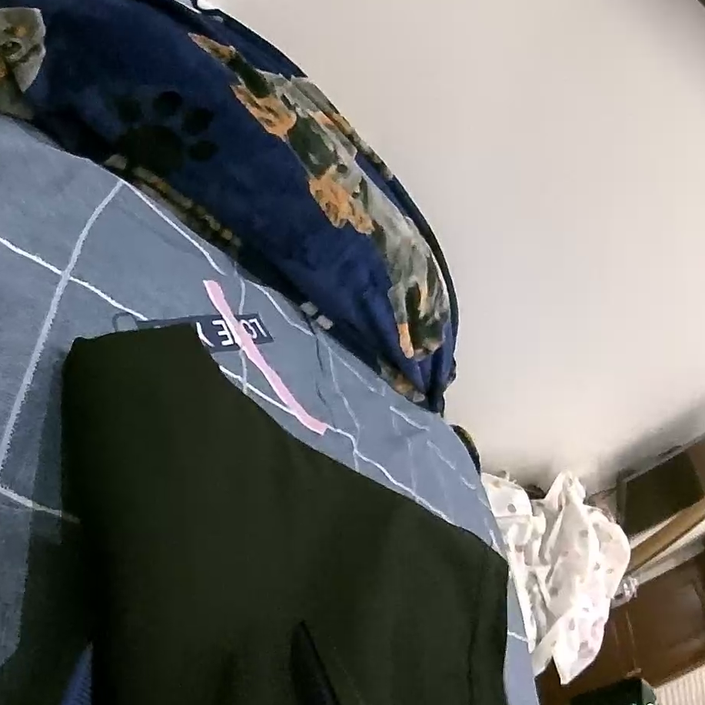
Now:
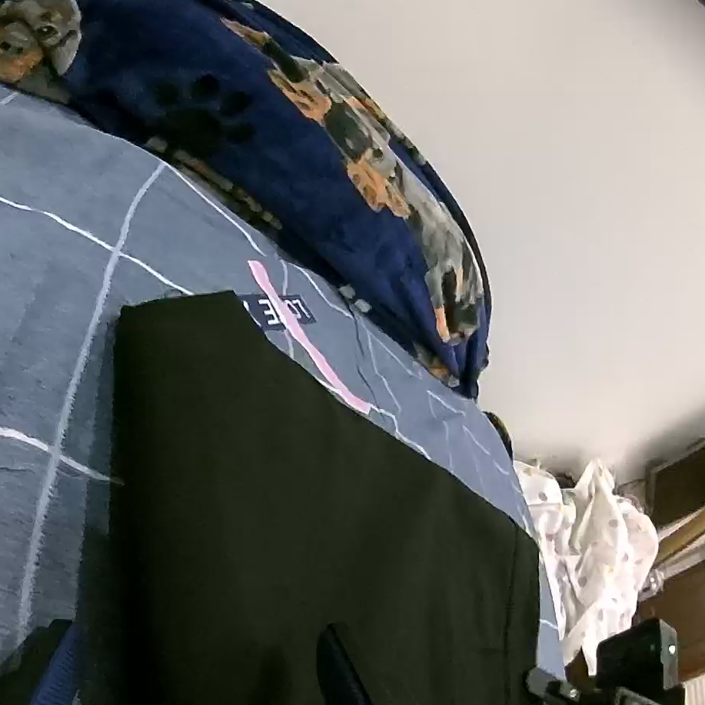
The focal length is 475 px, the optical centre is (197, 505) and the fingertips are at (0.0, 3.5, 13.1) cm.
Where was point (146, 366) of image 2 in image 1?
[100, 403]
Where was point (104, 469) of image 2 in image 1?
[47, 501]
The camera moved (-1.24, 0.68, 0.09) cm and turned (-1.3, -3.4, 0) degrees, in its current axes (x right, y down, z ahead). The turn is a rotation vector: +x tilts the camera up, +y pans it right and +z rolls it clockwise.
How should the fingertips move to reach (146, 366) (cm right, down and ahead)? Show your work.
In image 1: (100, 403)
Lens distortion: too large to triangulate
Depth ≈ 15.9 cm
Right of the camera ≈ -1.8 cm
Down from the camera ≈ -4.8 cm
From the fingertips = (right, down, depth) − fingertips = (-1.8, -4.8, 15.9) − (0.0, 3.5, 13.1) = (-1.8, -8.3, 2.8) cm
Between the fingers? no
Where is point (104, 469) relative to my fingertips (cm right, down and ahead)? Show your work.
In image 1: (47, 501)
Lens distortion: too large to triangulate
Depth ≈ 15.3 cm
Right of the camera = (x − centre x) × depth ÷ focal length = (104 − 197) × 15.3 ÷ 475 = -3.0 cm
Down from the camera = (y − centre y) × depth ÷ focal length = (469 − 505) × 15.3 ÷ 475 = -1.2 cm
From the fingertips = (right, down, depth) − fingertips = (-3.0, -1.2, 15.3) − (0.0, 3.5, 13.1) = (-3.0, -4.7, 2.2) cm
Between the fingers? no
